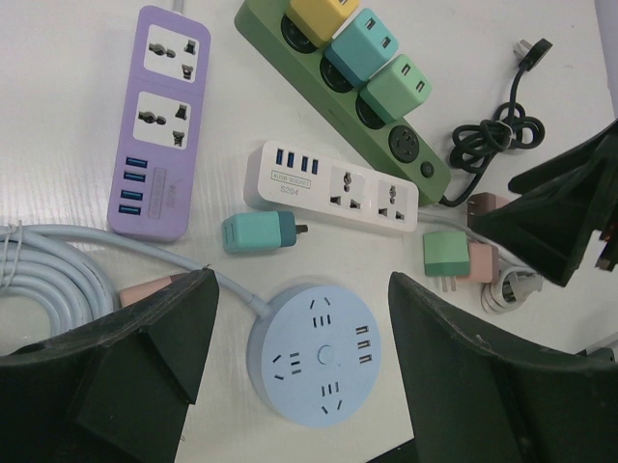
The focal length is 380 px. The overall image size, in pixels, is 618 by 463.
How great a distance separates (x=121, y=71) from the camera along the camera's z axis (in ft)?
0.880

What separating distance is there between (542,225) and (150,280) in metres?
0.272

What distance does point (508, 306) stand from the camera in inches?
16.21

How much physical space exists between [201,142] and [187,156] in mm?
40

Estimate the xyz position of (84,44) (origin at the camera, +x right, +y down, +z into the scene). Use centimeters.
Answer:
(-15.8, -13.2, 25.8)

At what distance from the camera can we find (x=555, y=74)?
1.826ft

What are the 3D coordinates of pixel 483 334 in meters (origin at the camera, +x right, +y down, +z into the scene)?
(0.038, 0.022, 0.083)

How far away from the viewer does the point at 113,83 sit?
0.265 metres

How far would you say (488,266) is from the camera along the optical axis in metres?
0.396

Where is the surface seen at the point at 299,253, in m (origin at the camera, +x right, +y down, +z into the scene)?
(-0.011, 0.015, 0.322)

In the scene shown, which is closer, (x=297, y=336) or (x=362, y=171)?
(x=297, y=336)

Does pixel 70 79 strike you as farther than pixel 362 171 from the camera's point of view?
No

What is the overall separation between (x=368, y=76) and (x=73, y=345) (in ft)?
0.964

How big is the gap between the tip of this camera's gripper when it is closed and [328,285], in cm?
18.6

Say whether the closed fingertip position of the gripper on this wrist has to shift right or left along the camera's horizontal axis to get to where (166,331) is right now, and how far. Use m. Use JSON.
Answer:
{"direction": "left", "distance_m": 0.034}

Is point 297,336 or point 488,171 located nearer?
point 297,336

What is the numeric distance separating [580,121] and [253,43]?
532mm

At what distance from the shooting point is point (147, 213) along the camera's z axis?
0.786 feet

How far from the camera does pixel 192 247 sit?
11.03 inches

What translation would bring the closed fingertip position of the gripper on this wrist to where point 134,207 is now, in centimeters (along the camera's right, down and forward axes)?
(-10.8, -3.3, 8.7)

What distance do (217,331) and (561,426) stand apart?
10.23 inches

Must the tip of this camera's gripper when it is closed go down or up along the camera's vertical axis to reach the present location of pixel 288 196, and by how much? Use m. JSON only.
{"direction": "up", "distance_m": 0.046}

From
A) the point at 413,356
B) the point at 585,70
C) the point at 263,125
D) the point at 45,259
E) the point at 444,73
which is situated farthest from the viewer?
the point at 585,70

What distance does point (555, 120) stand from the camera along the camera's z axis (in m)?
0.544

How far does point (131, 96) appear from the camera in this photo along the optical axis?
0.242m

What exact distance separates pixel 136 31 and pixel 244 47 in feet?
0.310

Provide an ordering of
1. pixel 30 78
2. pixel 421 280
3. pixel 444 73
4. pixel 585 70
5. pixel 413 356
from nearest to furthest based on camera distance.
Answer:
pixel 413 356 → pixel 30 78 → pixel 421 280 → pixel 444 73 → pixel 585 70
